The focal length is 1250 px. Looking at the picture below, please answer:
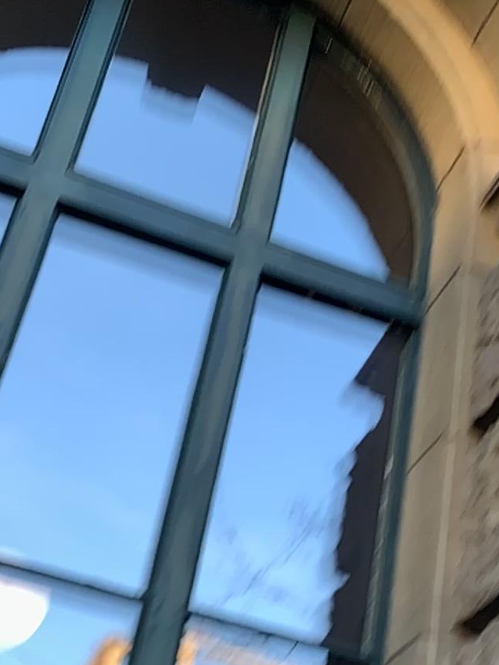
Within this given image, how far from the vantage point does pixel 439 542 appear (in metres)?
2.71

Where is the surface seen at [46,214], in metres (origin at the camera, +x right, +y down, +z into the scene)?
(-0.50, -0.29, 3.15)

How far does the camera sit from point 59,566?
2.67 m

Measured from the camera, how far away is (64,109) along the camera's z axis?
339 cm

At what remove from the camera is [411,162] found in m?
3.63

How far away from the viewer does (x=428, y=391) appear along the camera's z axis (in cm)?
309

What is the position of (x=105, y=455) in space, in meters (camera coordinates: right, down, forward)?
(-0.33, 0.28, 2.90)

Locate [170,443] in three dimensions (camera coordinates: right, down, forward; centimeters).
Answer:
(-19, 27, 300)

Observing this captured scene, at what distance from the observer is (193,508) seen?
2.82m

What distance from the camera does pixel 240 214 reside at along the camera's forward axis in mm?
3380

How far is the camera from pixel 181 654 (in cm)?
266

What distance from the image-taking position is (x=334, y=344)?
336 cm
